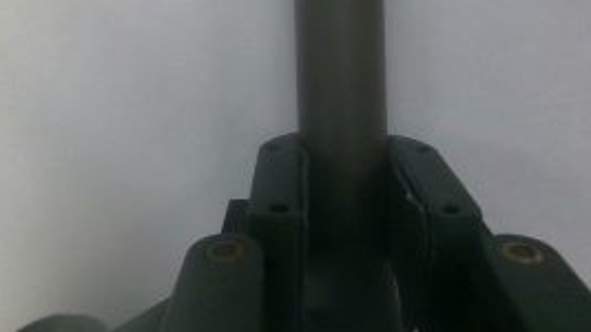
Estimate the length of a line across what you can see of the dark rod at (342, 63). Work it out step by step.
Real span ≈ 1.5 cm
Edge pixels: (297, 65), (383, 62)
Apparent span = sqrt((383 - 297)^2 + (65 - 62)^2) = 86 px
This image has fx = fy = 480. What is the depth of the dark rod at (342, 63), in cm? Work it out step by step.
Depth = focal length * real span / apparent span = 480 * 1.5 / 86 = 8.4 cm
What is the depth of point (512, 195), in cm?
11.0
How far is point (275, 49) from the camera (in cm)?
11.6
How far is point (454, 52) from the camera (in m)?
0.11
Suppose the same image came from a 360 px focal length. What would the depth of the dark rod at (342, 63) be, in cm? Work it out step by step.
Depth = focal length * real span / apparent span = 360 * 1.5 / 86 = 6.3 cm
